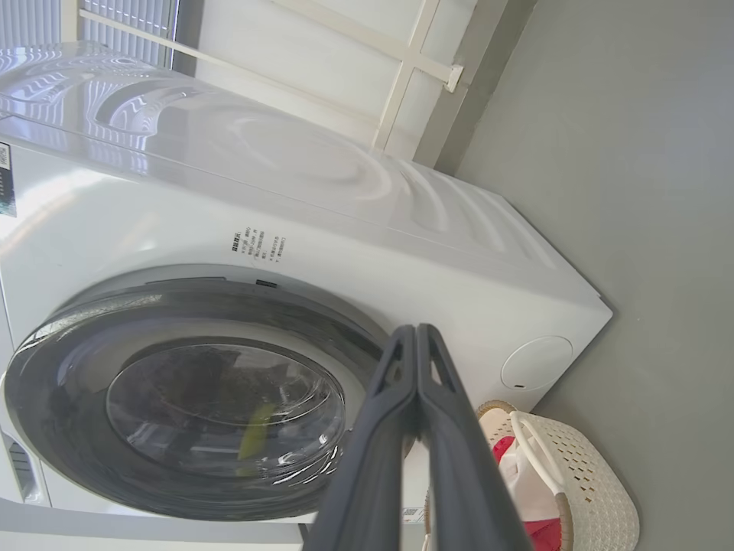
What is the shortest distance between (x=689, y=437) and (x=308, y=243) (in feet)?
1.364

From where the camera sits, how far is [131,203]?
1.053 feet

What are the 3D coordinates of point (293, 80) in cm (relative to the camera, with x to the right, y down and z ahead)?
(-19.7, -52.8, 102.3)

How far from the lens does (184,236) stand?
1.105ft

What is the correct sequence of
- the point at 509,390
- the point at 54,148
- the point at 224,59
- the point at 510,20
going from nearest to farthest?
1. the point at 54,148
2. the point at 509,390
3. the point at 510,20
4. the point at 224,59

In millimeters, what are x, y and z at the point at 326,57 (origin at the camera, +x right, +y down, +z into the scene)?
(-106, -579, 994)

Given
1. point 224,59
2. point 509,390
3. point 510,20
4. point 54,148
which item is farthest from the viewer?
point 224,59

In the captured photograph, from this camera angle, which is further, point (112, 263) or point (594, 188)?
point (594, 188)

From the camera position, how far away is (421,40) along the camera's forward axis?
941 millimetres

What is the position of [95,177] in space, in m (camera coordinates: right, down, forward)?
(-0.213, -0.077, 0.309)

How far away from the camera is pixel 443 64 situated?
1009 millimetres

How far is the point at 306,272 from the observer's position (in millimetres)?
363

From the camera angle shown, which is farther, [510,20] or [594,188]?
[510,20]

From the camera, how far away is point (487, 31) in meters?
0.862

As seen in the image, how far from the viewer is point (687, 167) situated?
392 millimetres

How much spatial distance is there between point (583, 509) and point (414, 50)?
1.026 m

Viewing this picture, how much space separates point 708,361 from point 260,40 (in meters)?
1.119

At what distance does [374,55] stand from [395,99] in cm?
12.3

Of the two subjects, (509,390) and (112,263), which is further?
(509,390)

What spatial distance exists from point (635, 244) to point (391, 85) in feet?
2.675

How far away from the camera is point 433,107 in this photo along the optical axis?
3.524 ft

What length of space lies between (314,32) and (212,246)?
0.862 metres

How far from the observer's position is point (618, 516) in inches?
12.73
